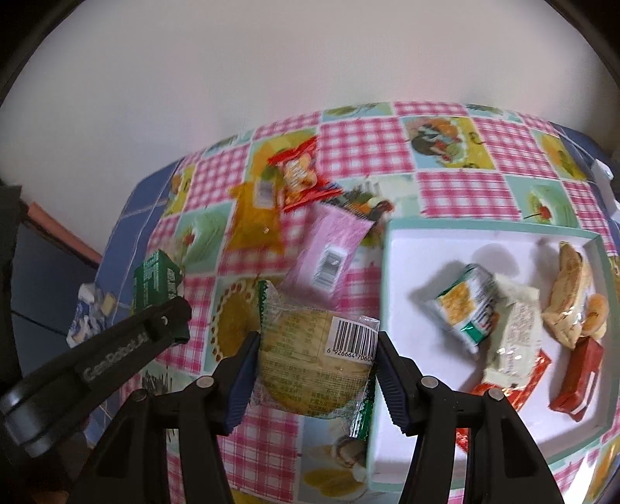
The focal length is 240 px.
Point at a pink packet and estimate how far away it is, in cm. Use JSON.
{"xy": [315, 280], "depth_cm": 20.4}
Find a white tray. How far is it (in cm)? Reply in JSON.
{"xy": [427, 252], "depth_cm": 21.1}
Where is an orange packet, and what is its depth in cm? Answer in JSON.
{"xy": [255, 228], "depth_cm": 23.7}
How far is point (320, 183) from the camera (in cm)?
25.4
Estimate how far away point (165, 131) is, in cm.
38.8
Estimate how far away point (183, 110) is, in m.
0.345
